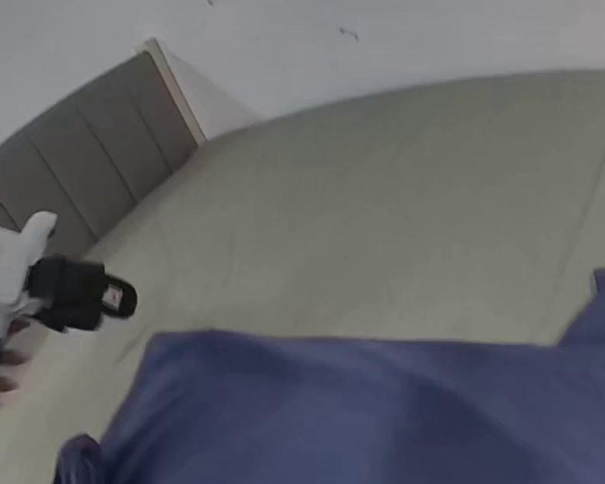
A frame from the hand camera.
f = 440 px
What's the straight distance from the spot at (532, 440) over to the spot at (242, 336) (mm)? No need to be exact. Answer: roughly 294 millimetres
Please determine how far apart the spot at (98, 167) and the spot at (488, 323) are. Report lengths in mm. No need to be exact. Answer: About 1085 millimetres, straight-line.
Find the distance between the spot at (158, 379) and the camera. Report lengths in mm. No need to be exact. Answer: 436 millimetres from the camera.
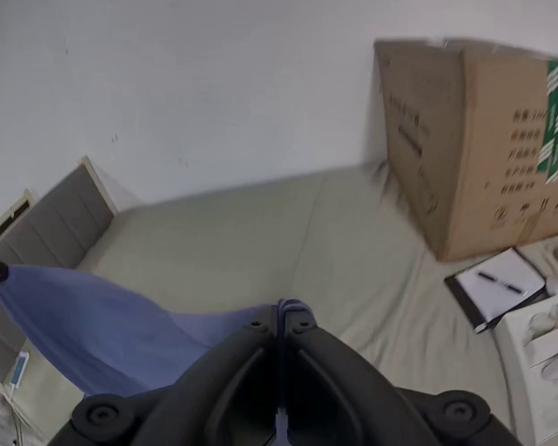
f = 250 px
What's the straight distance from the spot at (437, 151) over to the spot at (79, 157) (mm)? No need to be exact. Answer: roughly 1652 millimetres
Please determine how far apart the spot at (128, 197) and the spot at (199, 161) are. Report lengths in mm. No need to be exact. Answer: About 542 millimetres, straight-line.
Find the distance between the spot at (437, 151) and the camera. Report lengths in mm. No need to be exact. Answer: 498 millimetres from the camera.
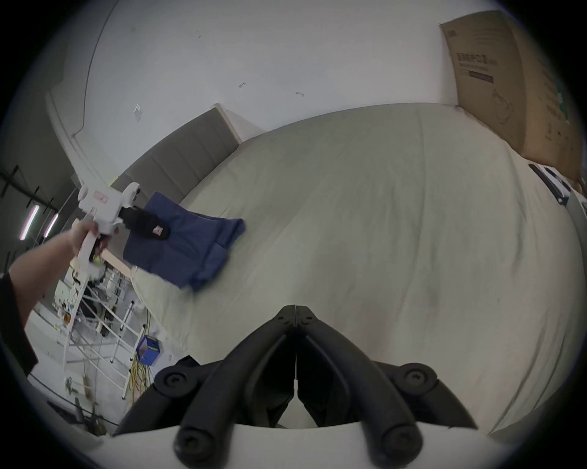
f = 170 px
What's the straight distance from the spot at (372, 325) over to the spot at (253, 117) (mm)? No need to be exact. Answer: roughly 1319 millimetres
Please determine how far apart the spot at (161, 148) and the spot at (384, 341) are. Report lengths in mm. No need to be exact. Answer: About 1129 millimetres, straight-line.
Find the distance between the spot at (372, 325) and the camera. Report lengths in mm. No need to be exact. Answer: 162 millimetres from the camera.
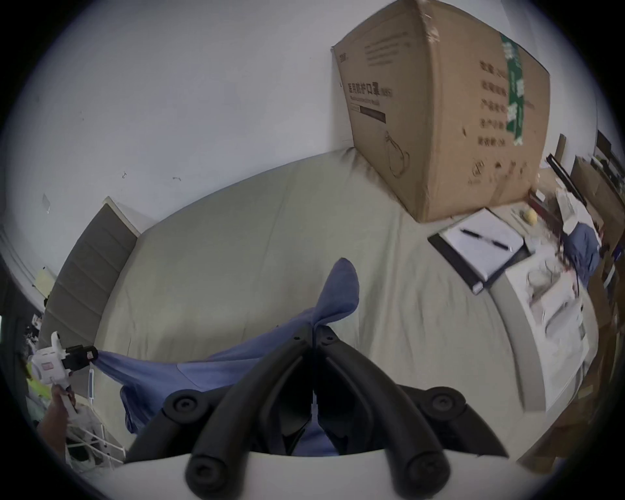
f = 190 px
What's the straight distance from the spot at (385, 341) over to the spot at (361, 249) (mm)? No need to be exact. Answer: roughly 197 millimetres
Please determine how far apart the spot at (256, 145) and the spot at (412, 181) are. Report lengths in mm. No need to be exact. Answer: About 705 millimetres, straight-line.
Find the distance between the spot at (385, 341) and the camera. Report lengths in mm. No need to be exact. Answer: 259 millimetres from the camera.
